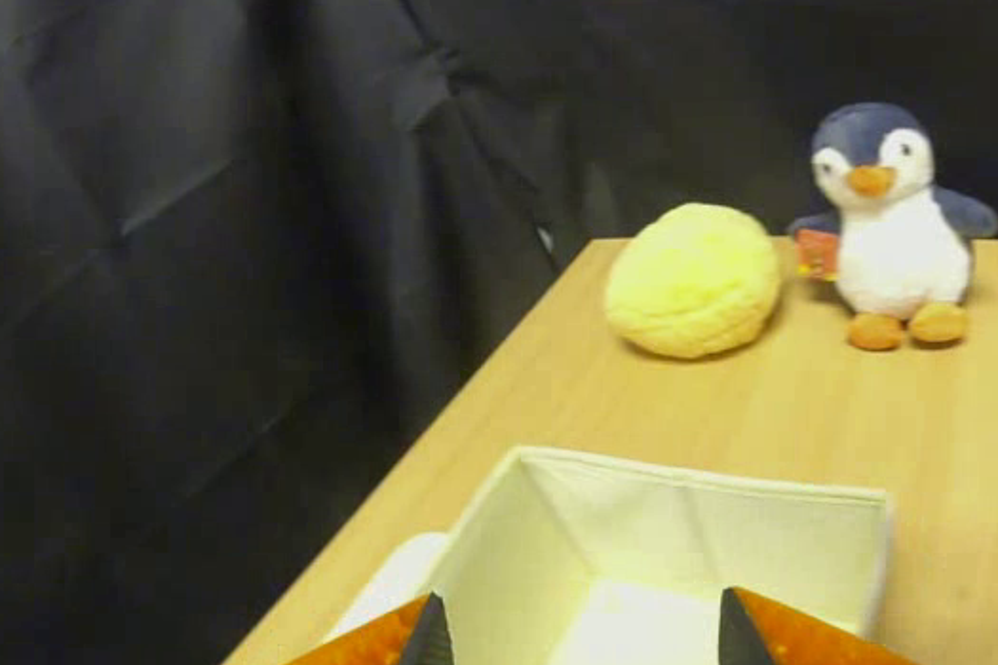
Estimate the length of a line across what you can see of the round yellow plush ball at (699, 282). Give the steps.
Actual size ≈ 14.4 cm
Endpoints: (620, 256), (771, 307)
Apparent size = √((771 − 620)² + (307 − 256)²) = 159 px
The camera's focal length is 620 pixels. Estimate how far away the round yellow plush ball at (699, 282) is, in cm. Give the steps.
Distance = focal length × actual size ÷ apparent size = 620 × 14.4 ÷ 159 = 56.2 cm
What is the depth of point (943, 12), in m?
0.487
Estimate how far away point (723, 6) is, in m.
0.644
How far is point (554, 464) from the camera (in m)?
0.292
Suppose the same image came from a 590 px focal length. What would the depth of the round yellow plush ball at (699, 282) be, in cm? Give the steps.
Distance = focal length × actual size ÷ apparent size = 590 × 14.4 ÷ 159 = 53.4 cm
